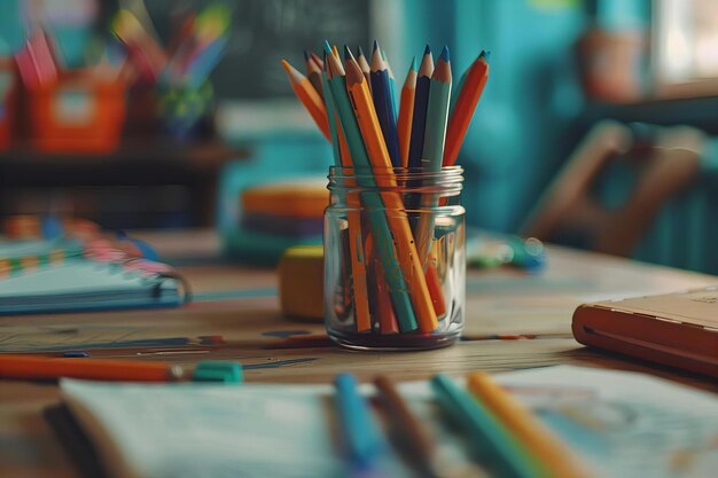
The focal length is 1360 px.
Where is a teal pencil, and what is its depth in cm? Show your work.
Location: (371, 195)
Endpoints: (327, 44), (410, 330)
Size in the image = √((410 - 327)² + (330 - 44)²) = 298 px
True size ≈ 16.6 cm
Distance from the camera = focal length × true size / size in the image = 1360 × 16.6 / 298 = 75.8 cm
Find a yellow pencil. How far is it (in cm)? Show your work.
Location: (391, 197)
Endpoints: (348, 48), (430, 330)
Size in the image = √((430 - 348)² + (330 - 48)²) = 294 px
True size ≈ 16.4 cm
Distance from the camera = focal length × true size / size in the image = 1360 × 16.4 / 294 = 75.9 cm
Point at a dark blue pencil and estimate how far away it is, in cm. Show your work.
Location: (384, 104)
Endpoints: (374, 40), (396, 166)
Size in the image = √((396 - 374)² + (166 - 40)²) = 128 px
True size ≈ 7.2 cm
Distance from the camera = focal length × true size / size in the image = 1360 × 7.2 / 128 = 76.5 cm
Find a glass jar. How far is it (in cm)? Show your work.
Location: (395, 258)
Endpoints: (395, 169), (395, 347)
Size in the image = 347 - 169 = 178 px
True size ≈ 10.1 cm
Distance from the camera = focal length × true size / size in the image = 1360 × 10.1 / 178 = 77.2 cm
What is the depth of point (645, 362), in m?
0.741
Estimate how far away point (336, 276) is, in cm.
78.0
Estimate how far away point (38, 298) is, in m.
0.917
